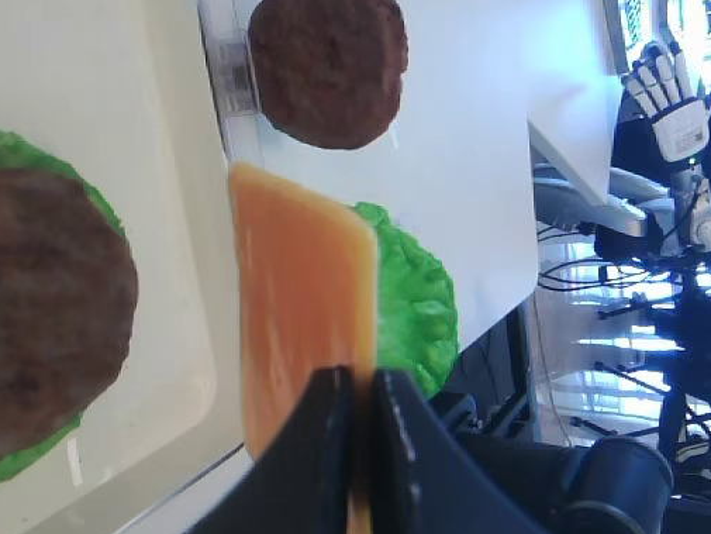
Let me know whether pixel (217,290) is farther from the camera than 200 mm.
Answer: yes
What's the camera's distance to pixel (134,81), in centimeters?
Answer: about 30.1 cm
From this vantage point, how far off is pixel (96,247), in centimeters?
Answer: about 24.3 cm
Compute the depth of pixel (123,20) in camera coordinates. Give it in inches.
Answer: about 11.6 in
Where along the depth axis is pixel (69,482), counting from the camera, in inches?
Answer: about 11.3 in
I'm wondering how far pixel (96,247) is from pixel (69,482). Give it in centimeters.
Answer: about 10.8 cm
